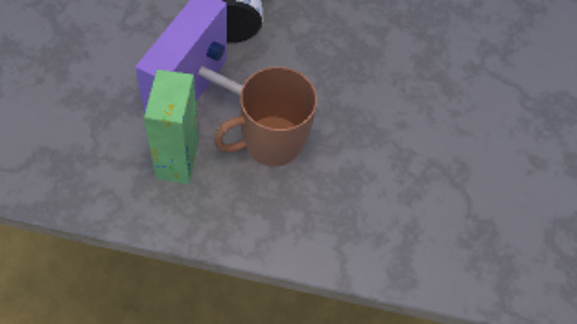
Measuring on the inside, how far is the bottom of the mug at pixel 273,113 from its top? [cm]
9.5

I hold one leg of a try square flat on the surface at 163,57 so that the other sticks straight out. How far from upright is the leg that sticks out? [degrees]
0

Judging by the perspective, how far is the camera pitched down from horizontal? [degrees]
62

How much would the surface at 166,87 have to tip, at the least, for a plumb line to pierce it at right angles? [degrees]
0

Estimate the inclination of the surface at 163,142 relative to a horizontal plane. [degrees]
90

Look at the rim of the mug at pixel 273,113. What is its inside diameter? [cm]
8.2

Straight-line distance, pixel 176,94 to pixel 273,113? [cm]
18.2

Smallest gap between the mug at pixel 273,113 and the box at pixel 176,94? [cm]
2.5

